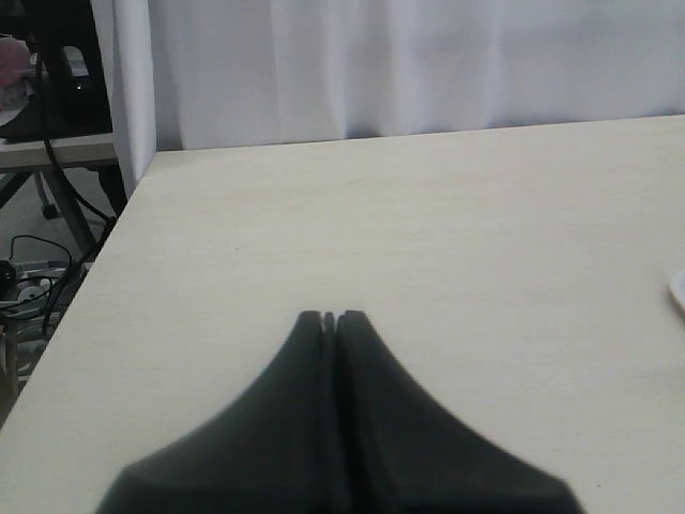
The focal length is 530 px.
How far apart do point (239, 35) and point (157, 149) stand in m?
0.185

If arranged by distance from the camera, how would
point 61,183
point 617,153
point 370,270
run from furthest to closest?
point 61,183 > point 617,153 > point 370,270

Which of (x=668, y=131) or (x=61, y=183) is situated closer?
(x=668, y=131)

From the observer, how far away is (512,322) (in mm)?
394

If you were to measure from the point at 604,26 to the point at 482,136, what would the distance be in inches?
7.36

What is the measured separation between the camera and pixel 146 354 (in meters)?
0.388

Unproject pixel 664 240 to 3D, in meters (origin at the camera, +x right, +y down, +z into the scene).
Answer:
(0.285, 0.006, 0.468)

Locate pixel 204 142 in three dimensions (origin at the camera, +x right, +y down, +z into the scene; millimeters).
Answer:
(-174, -116, 682)

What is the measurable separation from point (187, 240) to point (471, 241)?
0.881 ft

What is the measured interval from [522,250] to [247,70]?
38.0 cm

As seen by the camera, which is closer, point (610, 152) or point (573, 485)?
point (573, 485)

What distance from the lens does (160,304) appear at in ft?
1.424

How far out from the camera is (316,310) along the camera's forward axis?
0.417m

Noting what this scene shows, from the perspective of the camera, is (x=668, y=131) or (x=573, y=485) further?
(x=668, y=131)

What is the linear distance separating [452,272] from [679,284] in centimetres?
17.0

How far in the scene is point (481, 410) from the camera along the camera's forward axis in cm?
33.2

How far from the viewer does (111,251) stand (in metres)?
0.504

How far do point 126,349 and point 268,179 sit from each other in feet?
0.886

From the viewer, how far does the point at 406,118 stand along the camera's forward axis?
2.201 feet

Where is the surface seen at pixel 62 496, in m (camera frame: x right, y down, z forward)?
(-0.157, 0.149, 0.300)

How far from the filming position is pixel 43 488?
305mm

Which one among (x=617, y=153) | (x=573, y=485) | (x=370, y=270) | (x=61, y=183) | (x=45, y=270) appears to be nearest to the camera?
(x=573, y=485)

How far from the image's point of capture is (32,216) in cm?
226.3
